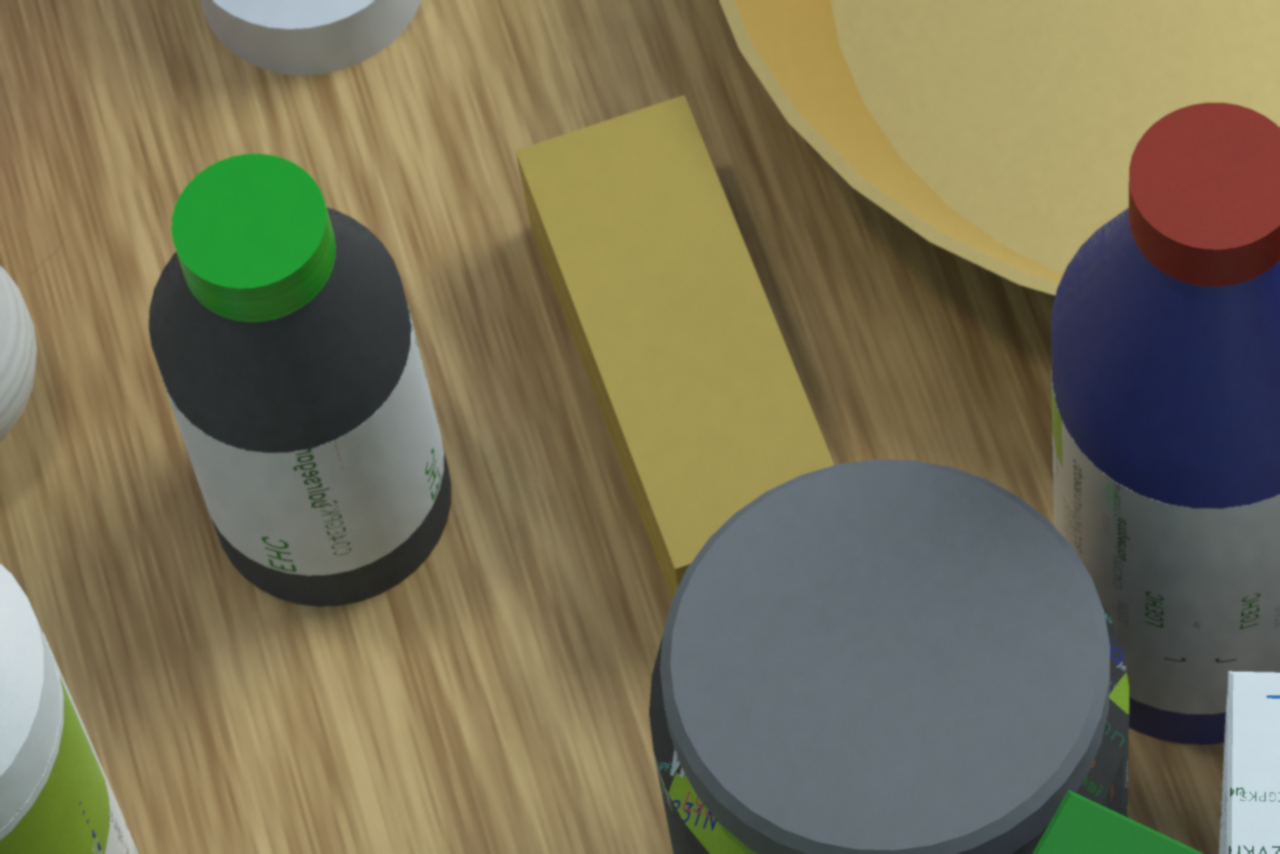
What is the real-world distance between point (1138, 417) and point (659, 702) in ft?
0.332

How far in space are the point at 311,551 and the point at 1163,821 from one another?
0.596ft

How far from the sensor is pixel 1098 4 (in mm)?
1074

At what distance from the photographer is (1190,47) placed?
1.067m

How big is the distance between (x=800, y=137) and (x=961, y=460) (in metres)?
0.088

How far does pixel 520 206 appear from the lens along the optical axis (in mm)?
1067

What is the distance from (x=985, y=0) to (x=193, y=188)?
21.8 cm

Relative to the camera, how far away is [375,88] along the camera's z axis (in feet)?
3.557

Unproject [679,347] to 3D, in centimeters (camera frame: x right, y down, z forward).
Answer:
(0.8, -1.6, 101.0)

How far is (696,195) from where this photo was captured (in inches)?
40.44

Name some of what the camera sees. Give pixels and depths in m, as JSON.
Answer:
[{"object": "block", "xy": [669, 323], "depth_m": 1.013}, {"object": "bottle", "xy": [1178, 415], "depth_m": 0.880}]

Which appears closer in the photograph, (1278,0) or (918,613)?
(918,613)

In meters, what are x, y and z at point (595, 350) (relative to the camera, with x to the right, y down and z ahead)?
(-0.009, -0.016, 1.012)

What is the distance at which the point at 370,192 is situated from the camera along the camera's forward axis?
1.072m

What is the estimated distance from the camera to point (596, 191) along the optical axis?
1.030 meters

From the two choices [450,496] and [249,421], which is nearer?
[249,421]

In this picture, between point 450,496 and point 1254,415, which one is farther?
point 450,496

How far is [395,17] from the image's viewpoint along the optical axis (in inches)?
42.69
